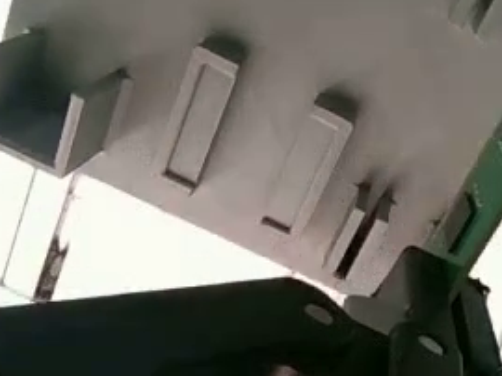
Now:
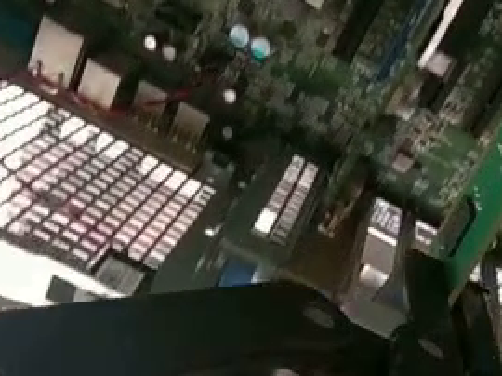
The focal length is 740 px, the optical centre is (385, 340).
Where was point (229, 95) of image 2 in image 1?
out of view
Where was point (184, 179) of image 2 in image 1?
out of view
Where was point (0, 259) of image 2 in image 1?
out of view
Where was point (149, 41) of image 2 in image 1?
out of view
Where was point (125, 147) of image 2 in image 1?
out of view
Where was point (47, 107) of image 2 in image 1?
out of view
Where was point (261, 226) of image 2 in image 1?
out of view
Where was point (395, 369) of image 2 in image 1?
on the gripper
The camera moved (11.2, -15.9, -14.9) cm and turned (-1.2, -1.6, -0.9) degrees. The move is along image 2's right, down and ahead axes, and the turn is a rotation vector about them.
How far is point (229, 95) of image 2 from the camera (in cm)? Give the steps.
Match in image 1: out of view, so can't triangulate
Estimated depth ≈ 30.3 cm
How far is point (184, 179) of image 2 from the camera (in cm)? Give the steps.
Match in image 1: out of view, so can't triangulate
Estimated depth ≈ 29.2 cm
